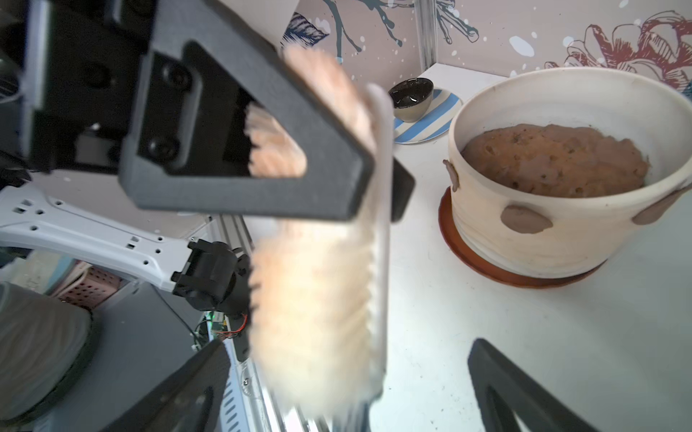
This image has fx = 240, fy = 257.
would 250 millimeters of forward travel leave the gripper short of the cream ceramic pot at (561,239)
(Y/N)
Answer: N
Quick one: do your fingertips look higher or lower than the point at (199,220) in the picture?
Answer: Lower
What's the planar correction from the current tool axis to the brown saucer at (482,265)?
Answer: Right: 18.5 centimeters, then down: 12.3 centimeters
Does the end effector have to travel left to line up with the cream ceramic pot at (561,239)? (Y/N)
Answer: N
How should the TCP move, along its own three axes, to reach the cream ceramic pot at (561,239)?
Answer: Right: 20.3 centimeters, then down: 3.6 centimeters, then forward: 13.6 centimeters
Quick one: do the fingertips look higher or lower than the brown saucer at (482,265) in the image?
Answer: Lower
